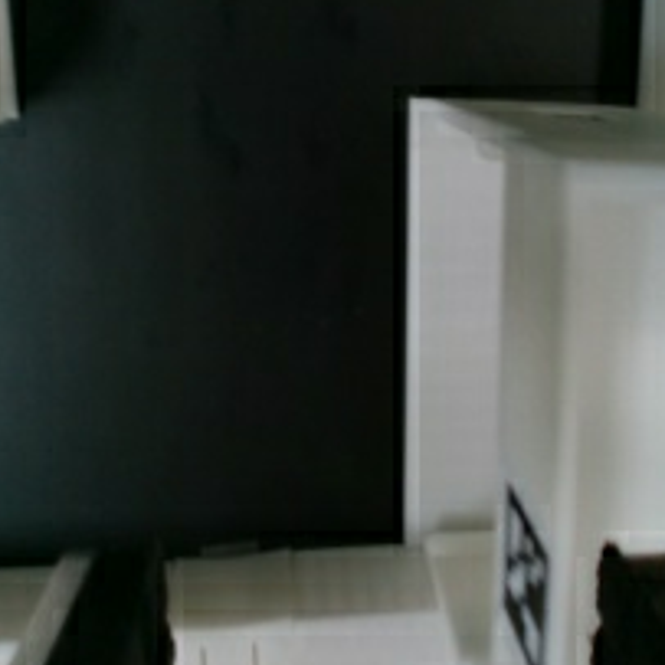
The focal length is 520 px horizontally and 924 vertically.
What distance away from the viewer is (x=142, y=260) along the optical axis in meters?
0.209

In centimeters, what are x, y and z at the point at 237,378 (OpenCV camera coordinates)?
(-4.0, 1.1, 22.0)

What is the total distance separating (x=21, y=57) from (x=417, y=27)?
0.150 meters

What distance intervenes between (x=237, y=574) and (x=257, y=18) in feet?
0.424

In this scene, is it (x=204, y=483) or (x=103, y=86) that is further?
(x=204, y=483)

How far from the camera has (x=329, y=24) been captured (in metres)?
0.201

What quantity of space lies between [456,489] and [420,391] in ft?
0.109

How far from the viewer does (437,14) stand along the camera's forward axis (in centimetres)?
20.4

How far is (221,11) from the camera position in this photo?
0.646 ft

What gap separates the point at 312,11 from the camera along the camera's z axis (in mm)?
200

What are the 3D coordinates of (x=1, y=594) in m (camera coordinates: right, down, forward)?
(-0.135, 0.060, 0.216)

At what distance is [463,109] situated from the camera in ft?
0.653

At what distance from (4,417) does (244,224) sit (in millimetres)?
106

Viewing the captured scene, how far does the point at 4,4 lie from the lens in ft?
0.621

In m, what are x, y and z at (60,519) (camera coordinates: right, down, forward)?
(-0.115, 0.044, 0.223)

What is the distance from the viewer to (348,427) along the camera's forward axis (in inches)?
9.00

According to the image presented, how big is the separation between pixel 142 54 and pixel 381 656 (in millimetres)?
162

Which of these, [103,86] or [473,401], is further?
[473,401]

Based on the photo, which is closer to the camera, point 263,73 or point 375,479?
point 263,73

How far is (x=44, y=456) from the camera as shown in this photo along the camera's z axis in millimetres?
218

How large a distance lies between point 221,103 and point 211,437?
3.11 inches
